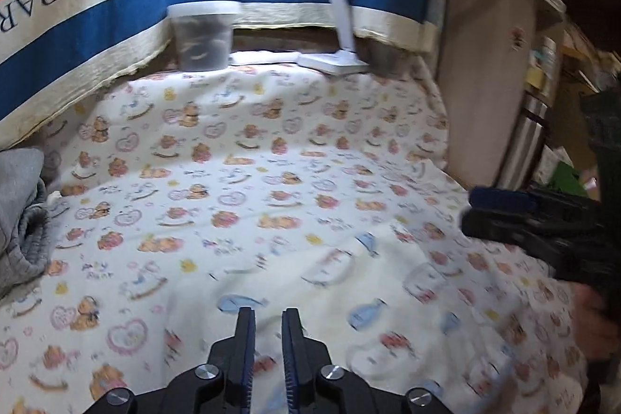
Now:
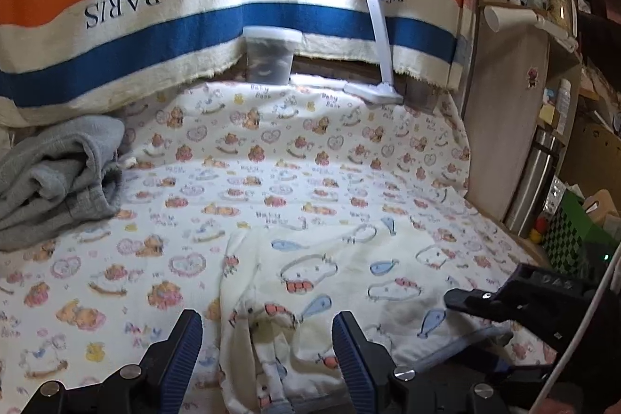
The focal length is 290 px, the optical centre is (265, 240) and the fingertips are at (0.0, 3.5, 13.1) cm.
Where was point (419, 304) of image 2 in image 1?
[412, 377]
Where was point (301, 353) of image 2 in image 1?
out of view
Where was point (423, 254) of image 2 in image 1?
[412, 280]
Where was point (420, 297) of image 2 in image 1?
[413, 367]
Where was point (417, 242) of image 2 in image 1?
[404, 263]
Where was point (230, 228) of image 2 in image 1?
[173, 272]
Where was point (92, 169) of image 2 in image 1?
[0, 236]
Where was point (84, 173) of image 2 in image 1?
out of view
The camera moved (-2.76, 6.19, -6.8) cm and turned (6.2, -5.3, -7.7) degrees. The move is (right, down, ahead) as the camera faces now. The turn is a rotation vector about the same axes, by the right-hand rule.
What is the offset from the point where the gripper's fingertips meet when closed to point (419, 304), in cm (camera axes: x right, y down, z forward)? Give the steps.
Same point in image 1: (412, 377)
Lens distortion: too large to triangulate
Depth ~ 20.7 cm
Right of the camera ~ 12.5 cm
Down from the camera ~ 5.2 cm
From the fingertips = (right, down, depth) - fingertips = (12.5, 5.2, 20.7) - (0.0, 3.5, 13.1) = (12.5, 1.7, 7.6) cm
Between the fingers? no
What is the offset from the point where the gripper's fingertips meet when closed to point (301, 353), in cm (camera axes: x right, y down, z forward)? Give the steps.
Same point in image 1: out of view, so can't triangulate
Depth ~ 17.3 cm
Right of the camera ~ 2.3 cm
Down from the camera ~ 7.2 cm
From the fingertips = (right, down, depth) - fingertips = (2.3, 7.2, 17.3) - (0.0, 3.5, 13.1) = (2.3, 3.7, 4.2) cm
Between the fingers? no
